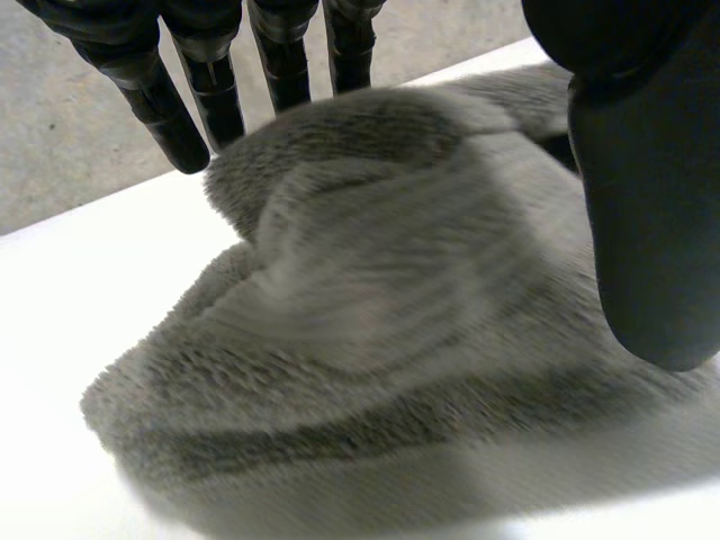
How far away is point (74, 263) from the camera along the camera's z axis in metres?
0.455

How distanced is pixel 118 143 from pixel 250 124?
0.586ft

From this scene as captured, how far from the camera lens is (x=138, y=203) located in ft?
1.791

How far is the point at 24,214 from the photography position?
55.4 centimetres

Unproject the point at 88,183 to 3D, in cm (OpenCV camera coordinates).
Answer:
(-35.9, -11.8, 57.7)

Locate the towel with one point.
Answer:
(428, 316)

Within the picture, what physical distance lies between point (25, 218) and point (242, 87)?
331 millimetres

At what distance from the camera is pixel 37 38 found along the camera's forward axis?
50.6 centimetres

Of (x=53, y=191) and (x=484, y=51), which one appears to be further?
(x=484, y=51)

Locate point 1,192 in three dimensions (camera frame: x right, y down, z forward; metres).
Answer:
(-0.441, -0.099, 0.537)

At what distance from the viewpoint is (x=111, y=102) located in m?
0.559

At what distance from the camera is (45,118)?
53.3 centimetres

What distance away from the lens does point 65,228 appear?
0.527 metres

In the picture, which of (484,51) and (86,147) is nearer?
(86,147)

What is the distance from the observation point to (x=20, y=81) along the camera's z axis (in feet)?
1.679

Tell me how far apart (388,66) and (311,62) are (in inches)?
5.42

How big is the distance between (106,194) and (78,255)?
0.511 feet

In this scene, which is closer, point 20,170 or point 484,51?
point 20,170
